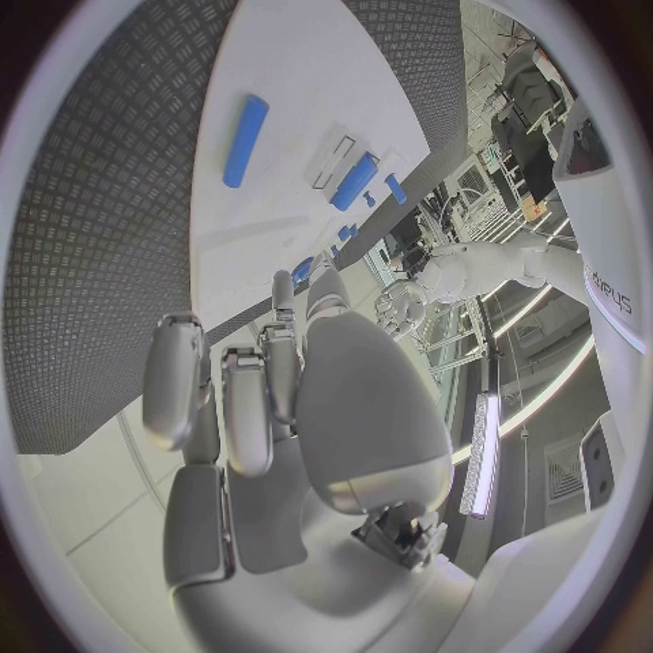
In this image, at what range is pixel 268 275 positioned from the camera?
32.3 cm

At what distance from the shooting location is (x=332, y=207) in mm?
256

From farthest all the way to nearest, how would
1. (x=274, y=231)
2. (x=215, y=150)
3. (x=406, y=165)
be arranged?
(x=406, y=165) > (x=274, y=231) > (x=215, y=150)

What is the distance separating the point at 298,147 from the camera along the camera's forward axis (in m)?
0.128

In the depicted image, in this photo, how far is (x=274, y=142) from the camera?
0.361 ft

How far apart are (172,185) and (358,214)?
12.94 inches

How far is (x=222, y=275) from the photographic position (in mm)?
218

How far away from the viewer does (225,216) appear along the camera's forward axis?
0.468 feet

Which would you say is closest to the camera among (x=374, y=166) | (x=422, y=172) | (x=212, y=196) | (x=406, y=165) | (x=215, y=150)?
(x=215, y=150)

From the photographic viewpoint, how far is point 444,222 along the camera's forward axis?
66.0cm

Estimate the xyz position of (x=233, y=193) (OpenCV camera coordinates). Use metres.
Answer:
(-0.072, -0.089, 0.128)

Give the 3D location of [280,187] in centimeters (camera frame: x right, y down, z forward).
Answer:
(-3.8, -10.9, 15.7)

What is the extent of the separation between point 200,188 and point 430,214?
0.931 m

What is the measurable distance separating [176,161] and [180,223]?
0.160 feet

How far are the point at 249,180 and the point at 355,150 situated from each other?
10.5 cm

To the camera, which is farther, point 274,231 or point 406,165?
point 406,165

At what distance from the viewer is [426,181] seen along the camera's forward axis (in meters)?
0.426

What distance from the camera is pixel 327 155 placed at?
0.472 ft

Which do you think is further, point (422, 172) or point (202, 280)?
point (422, 172)

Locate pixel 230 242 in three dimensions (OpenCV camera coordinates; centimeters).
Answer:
(-9.8, -7.3, 17.9)

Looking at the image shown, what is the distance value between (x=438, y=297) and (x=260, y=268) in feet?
1.277

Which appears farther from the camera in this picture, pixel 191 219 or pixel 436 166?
pixel 436 166

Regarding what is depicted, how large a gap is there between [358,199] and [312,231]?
91 mm
